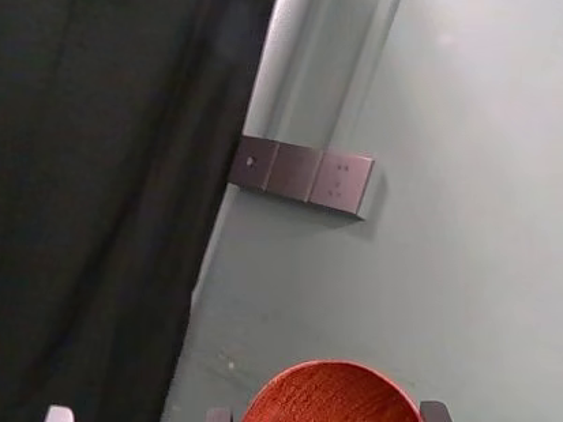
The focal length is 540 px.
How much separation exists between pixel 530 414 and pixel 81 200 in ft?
2.255

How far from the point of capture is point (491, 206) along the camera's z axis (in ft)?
2.302

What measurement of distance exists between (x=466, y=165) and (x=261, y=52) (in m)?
0.419

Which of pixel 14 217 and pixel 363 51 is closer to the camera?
pixel 14 217

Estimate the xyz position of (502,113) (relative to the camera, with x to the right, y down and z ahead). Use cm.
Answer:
(29.7, -13.1, 72.0)

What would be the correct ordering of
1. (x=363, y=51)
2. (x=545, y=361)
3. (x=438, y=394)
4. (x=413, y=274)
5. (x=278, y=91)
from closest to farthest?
(x=545, y=361) → (x=438, y=394) → (x=413, y=274) → (x=363, y=51) → (x=278, y=91)

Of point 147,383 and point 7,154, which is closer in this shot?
point 7,154

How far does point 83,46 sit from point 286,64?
13.23 inches

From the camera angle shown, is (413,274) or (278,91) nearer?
(413,274)

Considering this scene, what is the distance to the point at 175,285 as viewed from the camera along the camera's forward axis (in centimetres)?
91.1

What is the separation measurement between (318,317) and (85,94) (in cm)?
48.1

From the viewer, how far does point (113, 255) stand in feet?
2.859

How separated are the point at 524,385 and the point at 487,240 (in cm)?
18.5

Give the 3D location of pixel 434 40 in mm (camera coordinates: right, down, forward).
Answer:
(227, -254, 800)

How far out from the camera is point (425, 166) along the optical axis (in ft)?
2.510

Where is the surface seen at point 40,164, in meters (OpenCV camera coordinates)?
(-0.348, -0.068, 0.780)

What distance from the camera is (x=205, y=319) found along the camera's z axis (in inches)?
36.57

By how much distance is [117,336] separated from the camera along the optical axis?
0.886m

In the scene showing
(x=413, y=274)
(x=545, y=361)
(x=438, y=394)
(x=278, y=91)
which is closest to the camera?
(x=545, y=361)

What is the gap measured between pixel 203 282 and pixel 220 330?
0.304ft

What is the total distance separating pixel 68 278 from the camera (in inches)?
33.05

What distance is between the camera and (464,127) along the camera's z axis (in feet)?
2.448

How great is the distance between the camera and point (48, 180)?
79.2cm
